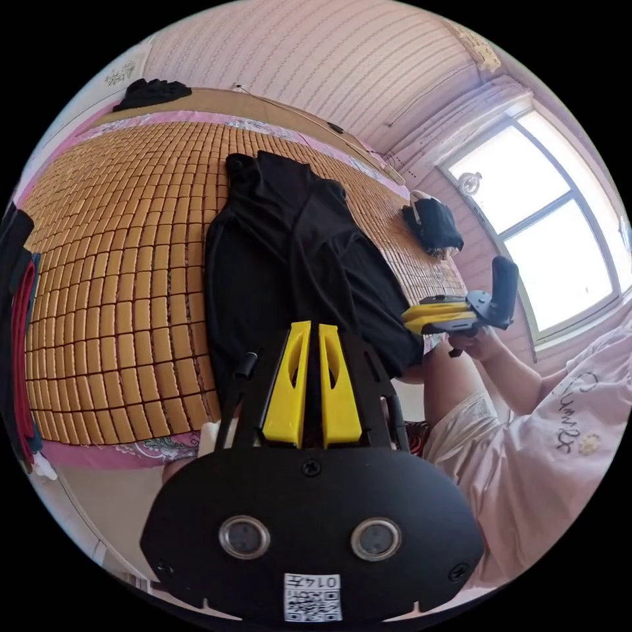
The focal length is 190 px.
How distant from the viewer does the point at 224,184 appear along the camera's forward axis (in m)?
0.296

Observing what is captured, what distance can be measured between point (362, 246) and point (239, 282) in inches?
13.55

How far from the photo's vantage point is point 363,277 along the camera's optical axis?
1.336 ft

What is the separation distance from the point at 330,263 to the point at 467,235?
1972 mm

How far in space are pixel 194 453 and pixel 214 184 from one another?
476 millimetres

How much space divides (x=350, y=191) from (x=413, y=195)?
15.08 inches

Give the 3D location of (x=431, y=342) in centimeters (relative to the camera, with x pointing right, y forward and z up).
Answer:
(36.8, 53.7, -6.4)

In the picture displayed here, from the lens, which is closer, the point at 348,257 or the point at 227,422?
the point at 227,422

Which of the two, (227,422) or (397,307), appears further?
(397,307)

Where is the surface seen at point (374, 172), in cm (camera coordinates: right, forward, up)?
(36.5, 94.4, 98.0)

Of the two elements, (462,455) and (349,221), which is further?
(349,221)

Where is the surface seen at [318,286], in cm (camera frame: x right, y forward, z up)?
(0.1, 32.2, 6.4)

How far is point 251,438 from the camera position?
0.186 ft

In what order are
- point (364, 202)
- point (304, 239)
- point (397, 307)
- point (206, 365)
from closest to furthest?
point (206, 365) → point (304, 239) → point (397, 307) → point (364, 202)

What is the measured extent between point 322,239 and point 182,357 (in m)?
0.335

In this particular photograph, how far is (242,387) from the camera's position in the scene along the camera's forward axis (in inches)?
2.98

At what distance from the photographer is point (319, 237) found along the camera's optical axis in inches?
14.54

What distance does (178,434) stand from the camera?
15.7 cm

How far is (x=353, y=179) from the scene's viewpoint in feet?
2.184

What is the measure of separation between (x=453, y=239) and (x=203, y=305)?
0.984 metres

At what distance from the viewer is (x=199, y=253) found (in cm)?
23.5

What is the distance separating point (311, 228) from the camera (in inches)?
14.57

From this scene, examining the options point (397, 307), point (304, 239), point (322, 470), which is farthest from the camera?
point (397, 307)
